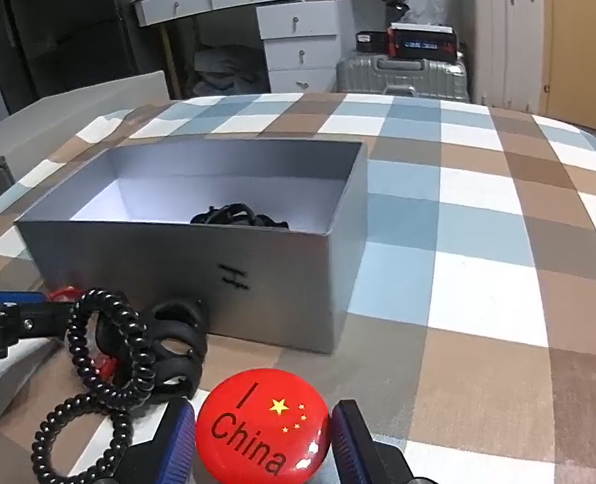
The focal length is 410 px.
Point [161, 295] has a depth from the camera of 18.5 cm.
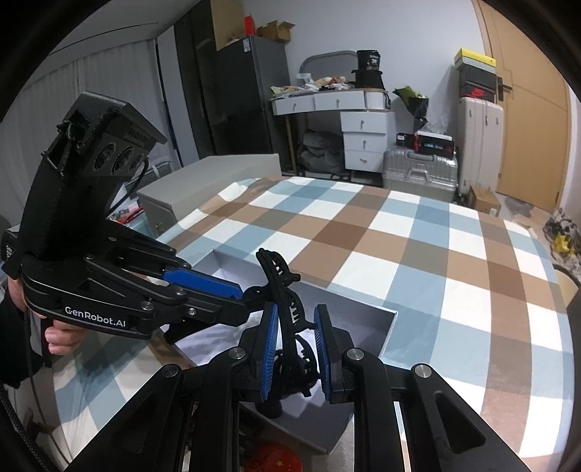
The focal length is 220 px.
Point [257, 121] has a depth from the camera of 174.3 cm.
